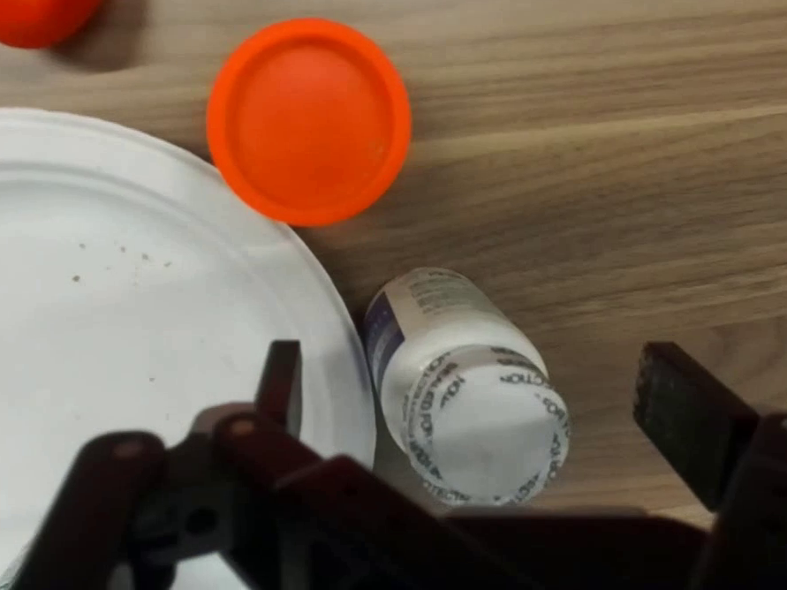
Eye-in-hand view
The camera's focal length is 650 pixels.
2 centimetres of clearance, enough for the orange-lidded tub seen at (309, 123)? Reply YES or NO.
NO.
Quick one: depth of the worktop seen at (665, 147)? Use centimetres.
22.6 centimetres.
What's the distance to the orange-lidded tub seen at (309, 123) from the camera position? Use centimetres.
16.4 centimetres.
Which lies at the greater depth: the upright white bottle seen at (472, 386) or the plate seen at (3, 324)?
The plate.
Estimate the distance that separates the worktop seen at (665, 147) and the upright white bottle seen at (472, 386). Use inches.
5.2 inches.
